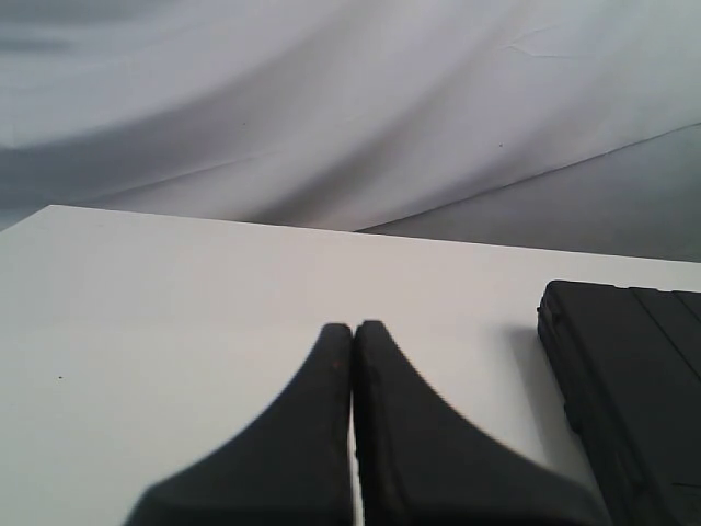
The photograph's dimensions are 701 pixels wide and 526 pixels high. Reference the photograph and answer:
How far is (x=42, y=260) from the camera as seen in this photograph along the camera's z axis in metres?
0.605

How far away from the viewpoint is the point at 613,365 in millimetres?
370

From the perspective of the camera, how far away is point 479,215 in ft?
3.053

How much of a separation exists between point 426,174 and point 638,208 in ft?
1.142

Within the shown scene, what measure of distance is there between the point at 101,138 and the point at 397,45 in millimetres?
530

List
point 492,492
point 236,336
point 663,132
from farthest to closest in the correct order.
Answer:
1. point 663,132
2. point 236,336
3. point 492,492

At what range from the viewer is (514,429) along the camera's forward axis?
1.300 ft

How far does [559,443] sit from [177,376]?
0.959ft

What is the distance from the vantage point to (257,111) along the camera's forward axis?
35.07 inches

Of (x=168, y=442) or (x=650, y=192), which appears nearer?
(x=168, y=442)

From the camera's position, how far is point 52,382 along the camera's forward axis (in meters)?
0.423

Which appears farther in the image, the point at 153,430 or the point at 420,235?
the point at 420,235

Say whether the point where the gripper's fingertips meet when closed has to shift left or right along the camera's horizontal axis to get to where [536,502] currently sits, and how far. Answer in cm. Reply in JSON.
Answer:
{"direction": "right", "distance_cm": 1.7}

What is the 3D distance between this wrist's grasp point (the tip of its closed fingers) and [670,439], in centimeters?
27.3

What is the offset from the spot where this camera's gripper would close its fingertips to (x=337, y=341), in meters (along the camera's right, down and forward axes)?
(-0.004, -0.012, -0.015)

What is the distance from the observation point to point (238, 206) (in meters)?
0.972

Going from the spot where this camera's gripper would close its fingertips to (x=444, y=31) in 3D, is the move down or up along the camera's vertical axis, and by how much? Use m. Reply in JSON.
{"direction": "up", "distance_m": 0.343}

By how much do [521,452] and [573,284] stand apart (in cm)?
16.8

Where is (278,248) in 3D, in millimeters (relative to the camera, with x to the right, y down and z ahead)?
(-86, 12, 662)

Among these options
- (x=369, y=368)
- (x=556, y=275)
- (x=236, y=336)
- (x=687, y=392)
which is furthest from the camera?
(x=556, y=275)

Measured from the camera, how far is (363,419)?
98 millimetres

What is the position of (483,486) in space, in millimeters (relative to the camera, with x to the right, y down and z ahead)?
(14, 26, 57)

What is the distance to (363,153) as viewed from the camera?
0.899m

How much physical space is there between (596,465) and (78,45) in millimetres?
941

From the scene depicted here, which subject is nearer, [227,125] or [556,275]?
[556,275]

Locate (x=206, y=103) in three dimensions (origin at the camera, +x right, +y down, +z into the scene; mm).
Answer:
(-235, -223, 896)

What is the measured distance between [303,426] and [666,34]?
2.956 ft
